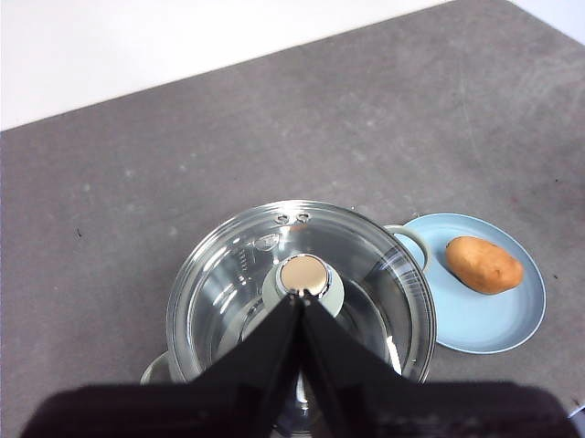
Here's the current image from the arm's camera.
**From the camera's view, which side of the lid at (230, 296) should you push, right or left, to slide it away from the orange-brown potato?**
right

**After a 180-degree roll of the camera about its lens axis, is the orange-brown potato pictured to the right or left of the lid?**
left

